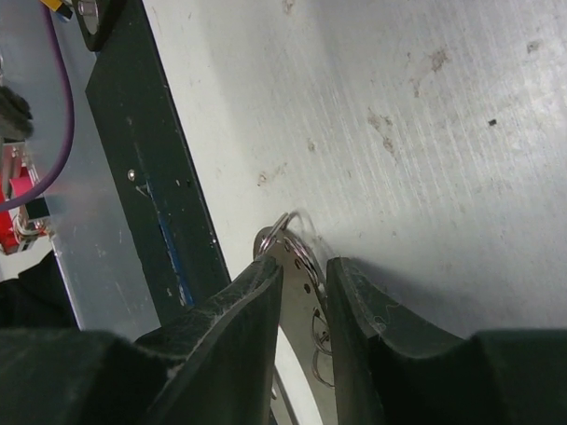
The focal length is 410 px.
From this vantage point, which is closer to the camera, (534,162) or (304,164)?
(534,162)

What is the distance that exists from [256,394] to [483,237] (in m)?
0.072

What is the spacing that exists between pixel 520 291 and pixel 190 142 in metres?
0.175

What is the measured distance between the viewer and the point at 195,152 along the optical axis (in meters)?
0.221

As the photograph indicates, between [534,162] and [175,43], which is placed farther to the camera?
[175,43]

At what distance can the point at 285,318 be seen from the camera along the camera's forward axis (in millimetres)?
183

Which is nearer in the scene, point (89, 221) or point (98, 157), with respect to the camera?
point (98, 157)

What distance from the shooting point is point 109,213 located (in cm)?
37.2

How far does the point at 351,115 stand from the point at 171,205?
16.4 centimetres

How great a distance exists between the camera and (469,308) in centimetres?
11.2

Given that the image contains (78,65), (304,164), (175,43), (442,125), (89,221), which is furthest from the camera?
(89,221)

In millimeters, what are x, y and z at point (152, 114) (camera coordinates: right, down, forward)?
(-79, -60, 251)

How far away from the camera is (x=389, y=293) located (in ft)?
0.442

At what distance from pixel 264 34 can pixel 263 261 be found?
3.38 inches

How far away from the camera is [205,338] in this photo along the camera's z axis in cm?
7.5

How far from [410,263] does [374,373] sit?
0.239 feet

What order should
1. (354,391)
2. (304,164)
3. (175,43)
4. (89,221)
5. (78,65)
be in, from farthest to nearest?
(89,221) → (78,65) → (175,43) → (304,164) → (354,391)

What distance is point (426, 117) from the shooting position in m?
0.109

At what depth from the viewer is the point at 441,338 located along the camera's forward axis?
0.240 feet

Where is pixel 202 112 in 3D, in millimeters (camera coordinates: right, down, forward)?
(-40, -50, 205)

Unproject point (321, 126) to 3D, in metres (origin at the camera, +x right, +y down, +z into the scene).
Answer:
(0.014, -0.030, 0.143)

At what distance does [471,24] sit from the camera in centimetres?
9.4

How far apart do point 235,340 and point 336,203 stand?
3.06 inches
